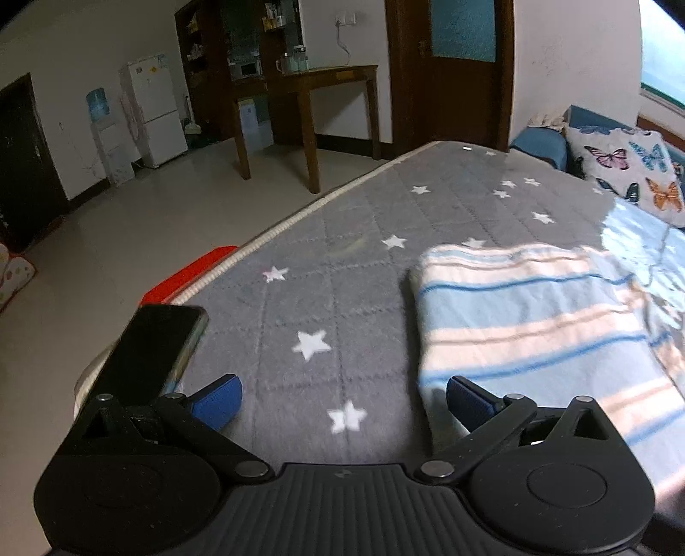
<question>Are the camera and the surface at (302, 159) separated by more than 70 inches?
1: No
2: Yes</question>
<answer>2</answer>
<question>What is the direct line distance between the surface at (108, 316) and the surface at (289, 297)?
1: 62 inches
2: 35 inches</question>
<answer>1</answer>
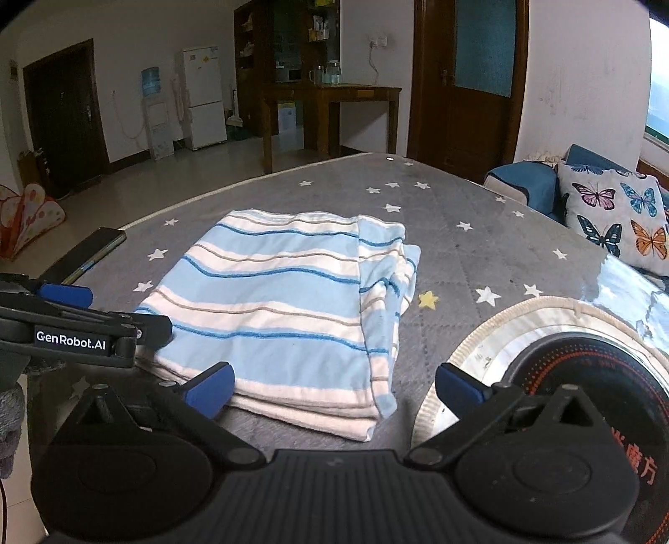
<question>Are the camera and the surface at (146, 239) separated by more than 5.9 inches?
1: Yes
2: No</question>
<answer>1</answer>
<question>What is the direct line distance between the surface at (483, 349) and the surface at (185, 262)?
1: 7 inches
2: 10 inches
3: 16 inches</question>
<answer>2</answer>
